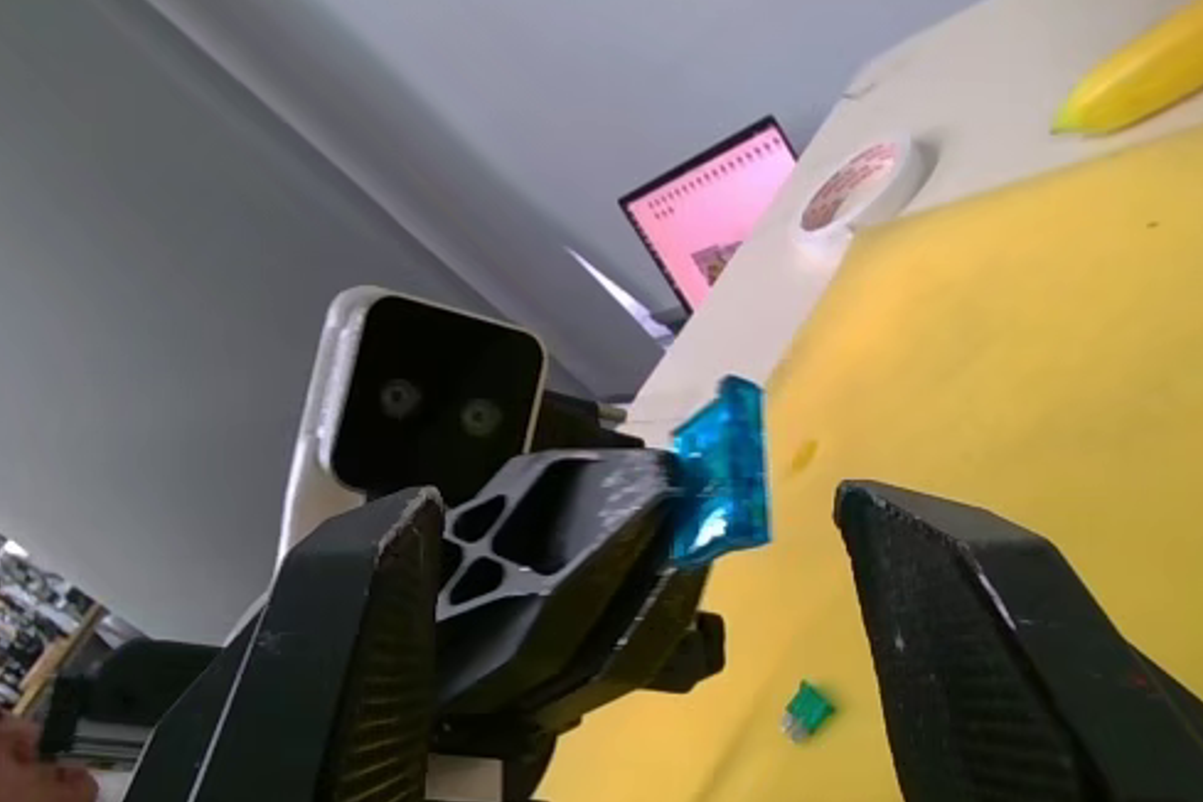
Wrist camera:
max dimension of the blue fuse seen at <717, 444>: 1.8 cm.
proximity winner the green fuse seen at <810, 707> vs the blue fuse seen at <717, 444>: The blue fuse.
